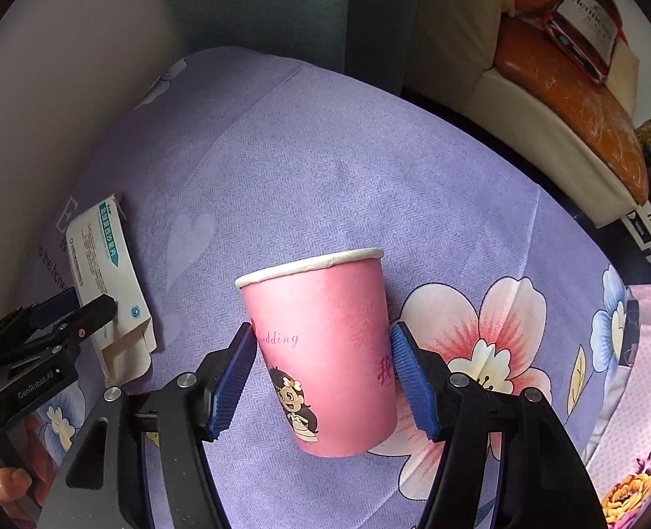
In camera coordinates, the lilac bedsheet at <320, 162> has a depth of 18.0 centimeters.
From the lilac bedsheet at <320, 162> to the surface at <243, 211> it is 6.3 centimeters.
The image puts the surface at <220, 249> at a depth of 16.8 centimeters.
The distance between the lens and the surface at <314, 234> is 16.9 centimeters.
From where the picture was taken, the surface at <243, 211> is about 17.3 centimeters away.
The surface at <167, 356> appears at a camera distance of 15.2 centimeters.
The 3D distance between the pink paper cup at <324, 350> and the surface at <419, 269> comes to 9.6 centimeters.
